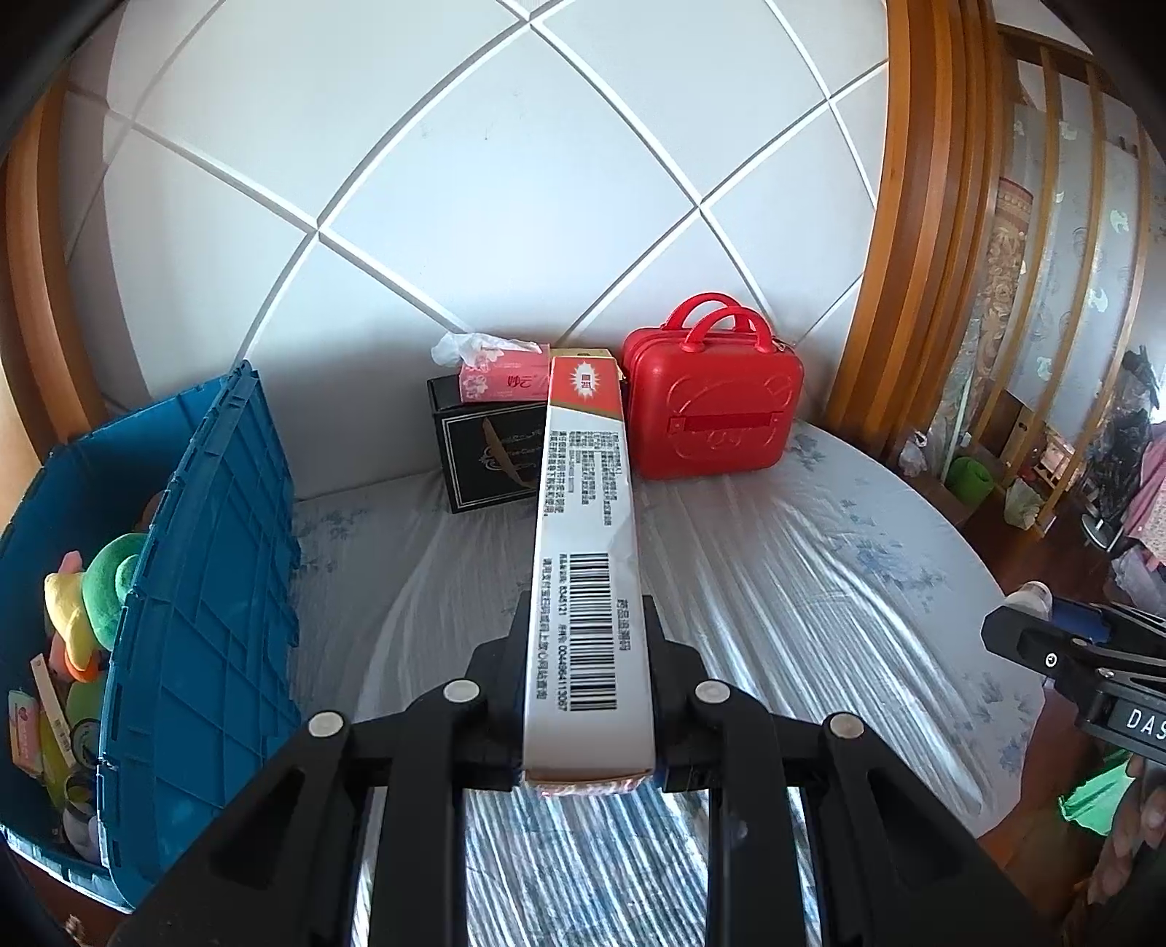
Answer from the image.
the depth move for the long box at x=589, y=738 to reach the black gift box at x=487, y=442, relative to the camera, is farther
toward the black gift box at x=487, y=442, the camera-relative depth direction for the blue crate at x=204, y=593: farther
the on-screen vertical direction for getting the long box at x=589, y=738 to the black gift box at x=487, y=442 is up
the on-screen vertical direction for getting the black gift box at x=487, y=442 to the blue crate at x=204, y=593 is down
